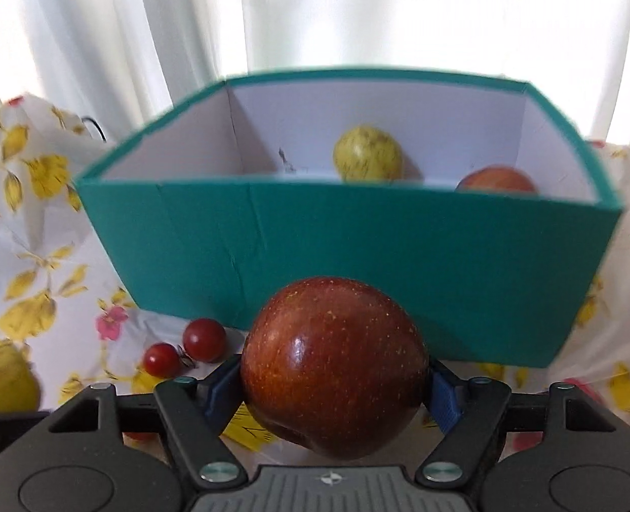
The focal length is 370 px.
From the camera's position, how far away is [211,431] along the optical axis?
0.067m

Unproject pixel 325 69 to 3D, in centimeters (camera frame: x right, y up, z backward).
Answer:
(0.8, 16.9, -31.2)

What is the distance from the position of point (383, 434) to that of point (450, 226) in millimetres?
84

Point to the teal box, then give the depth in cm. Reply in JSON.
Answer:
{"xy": [351, 239], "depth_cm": 16.0}

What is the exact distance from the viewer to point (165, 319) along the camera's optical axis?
24.9cm

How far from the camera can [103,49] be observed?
0.417 metres

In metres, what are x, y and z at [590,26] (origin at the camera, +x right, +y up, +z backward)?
(0.332, 0.289, -0.305)

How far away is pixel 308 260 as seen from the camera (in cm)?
17.4

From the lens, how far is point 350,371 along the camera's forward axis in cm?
9.2

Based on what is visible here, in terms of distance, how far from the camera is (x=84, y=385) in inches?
8.31

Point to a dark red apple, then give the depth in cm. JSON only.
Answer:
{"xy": [335, 368], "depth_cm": 9.2}

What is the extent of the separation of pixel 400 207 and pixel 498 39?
37.5 cm

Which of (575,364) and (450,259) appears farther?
(575,364)

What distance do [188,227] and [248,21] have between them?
1.031ft

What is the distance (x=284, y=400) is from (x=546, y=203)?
11.6 centimetres

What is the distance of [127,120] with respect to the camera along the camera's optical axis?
49.5 centimetres

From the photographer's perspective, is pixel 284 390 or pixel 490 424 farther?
pixel 284 390

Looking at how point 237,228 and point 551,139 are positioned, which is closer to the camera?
point 237,228

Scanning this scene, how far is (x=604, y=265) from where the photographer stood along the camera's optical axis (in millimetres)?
236
